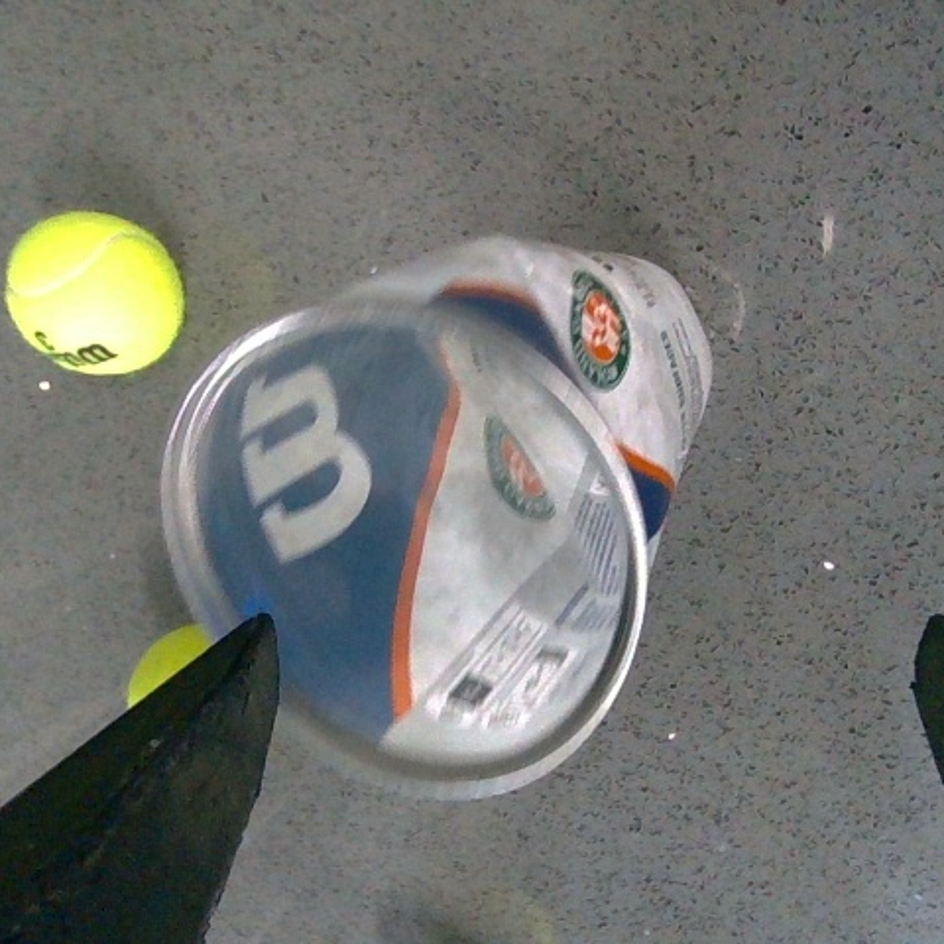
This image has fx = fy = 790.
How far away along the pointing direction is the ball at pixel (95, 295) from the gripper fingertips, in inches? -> 9.1in.
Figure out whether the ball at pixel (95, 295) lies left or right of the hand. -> Left.
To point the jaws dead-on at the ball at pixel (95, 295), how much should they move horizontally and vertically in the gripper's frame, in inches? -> 7.0in left and 0.8in down.
